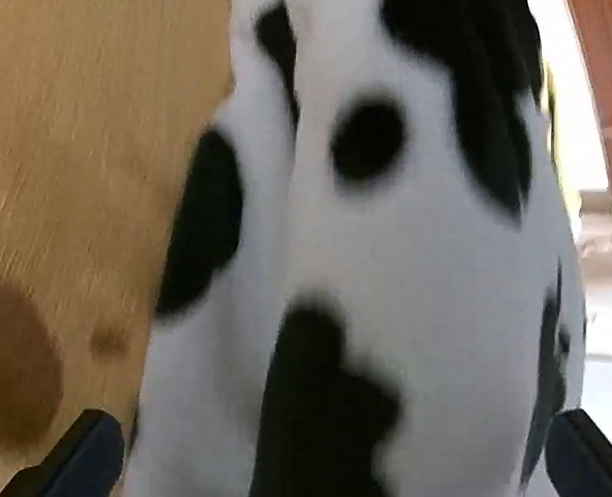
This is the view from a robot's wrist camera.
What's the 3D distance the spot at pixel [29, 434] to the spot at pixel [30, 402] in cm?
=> 0.9 centimetres.
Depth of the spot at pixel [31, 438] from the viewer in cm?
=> 11.4 centimetres.
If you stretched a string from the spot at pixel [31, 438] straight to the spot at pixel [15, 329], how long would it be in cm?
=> 2.9 centimetres.
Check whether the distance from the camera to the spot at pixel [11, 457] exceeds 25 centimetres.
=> No.
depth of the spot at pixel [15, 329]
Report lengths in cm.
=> 11.3 centimetres.
